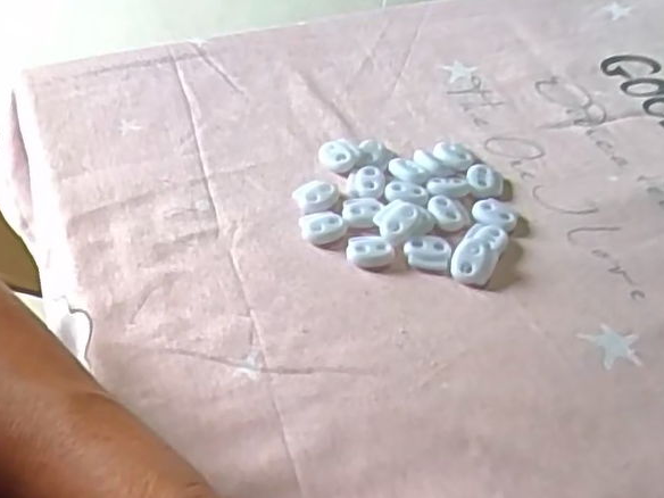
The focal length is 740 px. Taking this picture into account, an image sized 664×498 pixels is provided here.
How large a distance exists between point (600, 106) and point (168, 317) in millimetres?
293

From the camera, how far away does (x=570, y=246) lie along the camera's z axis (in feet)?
1.21

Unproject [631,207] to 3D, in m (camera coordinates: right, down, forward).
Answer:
(0.153, -0.021, 0.388)

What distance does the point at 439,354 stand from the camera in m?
0.31

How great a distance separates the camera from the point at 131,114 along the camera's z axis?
402mm

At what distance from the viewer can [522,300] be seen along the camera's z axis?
0.34m

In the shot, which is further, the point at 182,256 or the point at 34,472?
the point at 182,256

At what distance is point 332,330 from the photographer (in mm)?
315

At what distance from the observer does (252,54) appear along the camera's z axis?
17.86 inches

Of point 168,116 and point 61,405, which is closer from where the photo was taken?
point 61,405

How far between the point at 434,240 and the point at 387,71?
0.499 feet

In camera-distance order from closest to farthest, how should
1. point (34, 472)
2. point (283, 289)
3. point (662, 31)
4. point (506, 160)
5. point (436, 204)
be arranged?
point (34, 472), point (283, 289), point (436, 204), point (506, 160), point (662, 31)

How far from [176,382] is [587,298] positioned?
0.615 ft

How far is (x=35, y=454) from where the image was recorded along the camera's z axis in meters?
0.19

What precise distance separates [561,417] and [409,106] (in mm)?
208

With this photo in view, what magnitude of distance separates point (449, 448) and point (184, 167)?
7.56 inches

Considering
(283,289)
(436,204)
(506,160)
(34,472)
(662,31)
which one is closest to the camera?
(34,472)

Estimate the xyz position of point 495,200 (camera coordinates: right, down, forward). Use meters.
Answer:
(0.082, -0.024, 0.377)

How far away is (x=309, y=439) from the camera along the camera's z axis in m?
0.28

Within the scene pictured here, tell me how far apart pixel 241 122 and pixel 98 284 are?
0.438ft

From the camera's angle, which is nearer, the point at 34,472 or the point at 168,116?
the point at 34,472

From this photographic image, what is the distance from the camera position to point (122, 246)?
1.102 ft

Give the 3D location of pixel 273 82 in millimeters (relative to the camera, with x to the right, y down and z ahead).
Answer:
(-35, -99, 439)
